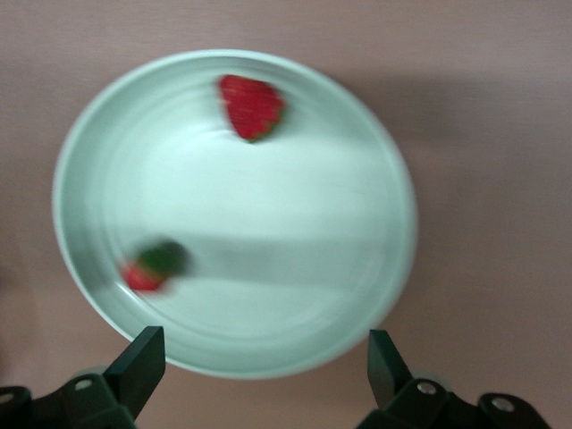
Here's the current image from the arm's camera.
- closer to camera (the point at (473, 315) vs the point at (495, 126)): the point at (495, 126)
- the point at (481, 229) range from camera: 21.8cm
- the point at (385, 279) camera depth: 20.8cm
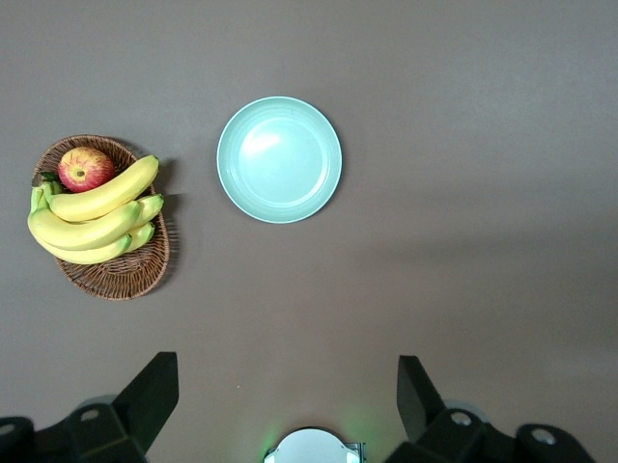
- the point at (438, 357) range from camera: 68.8cm
- the point at (399, 162) camera depth: 61.2cm
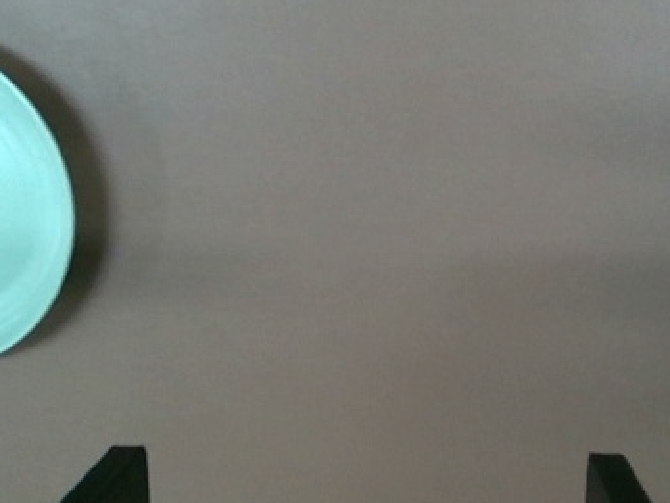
- the point at (306, 325) range from camera: 45.5cm
- the point at (607, 179) camera depth: 41.1cm
